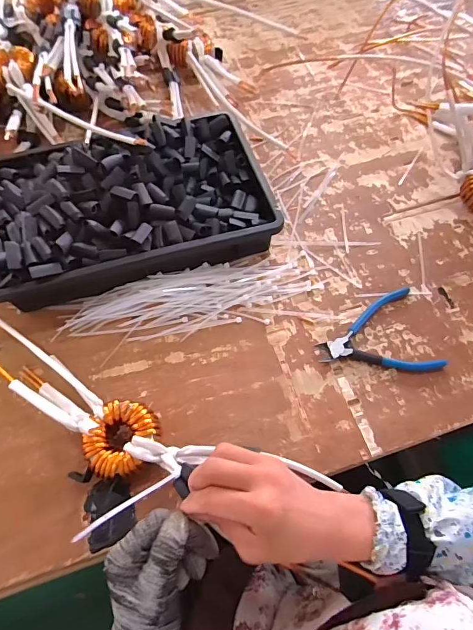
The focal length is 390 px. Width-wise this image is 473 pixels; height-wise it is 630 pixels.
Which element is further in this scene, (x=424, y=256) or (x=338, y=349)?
(x=424, y=256)

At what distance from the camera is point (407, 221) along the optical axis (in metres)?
0.567

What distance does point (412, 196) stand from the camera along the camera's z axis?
0.591 metres

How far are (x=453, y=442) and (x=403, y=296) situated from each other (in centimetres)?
50.0

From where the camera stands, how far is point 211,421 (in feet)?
1.410

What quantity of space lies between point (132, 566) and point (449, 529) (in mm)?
252

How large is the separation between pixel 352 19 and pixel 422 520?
932 millimetres

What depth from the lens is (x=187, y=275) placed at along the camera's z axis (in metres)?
0.510

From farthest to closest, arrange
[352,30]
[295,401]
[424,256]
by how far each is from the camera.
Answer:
[352,30] → [424,256] → [295,401]

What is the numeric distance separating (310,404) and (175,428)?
0.155 metres

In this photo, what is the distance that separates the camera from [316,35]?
79.5 cm

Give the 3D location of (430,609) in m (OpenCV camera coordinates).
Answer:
(0.137, 0.208, 0.260)

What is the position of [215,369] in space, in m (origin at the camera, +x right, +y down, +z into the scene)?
(-0.025, 0.066, 0.461)

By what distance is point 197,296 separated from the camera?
0.502m

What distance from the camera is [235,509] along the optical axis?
0.901 feet

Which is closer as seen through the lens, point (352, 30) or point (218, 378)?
point (218, 378)

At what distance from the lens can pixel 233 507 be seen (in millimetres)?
276

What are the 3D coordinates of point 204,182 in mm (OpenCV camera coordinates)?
(-44, -185, 556)

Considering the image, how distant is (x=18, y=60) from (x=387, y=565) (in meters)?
0.824

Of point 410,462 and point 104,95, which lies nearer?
point 104,95

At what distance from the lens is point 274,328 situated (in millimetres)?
487

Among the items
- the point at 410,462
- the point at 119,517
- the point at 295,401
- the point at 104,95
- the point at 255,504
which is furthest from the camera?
the point at 410,462
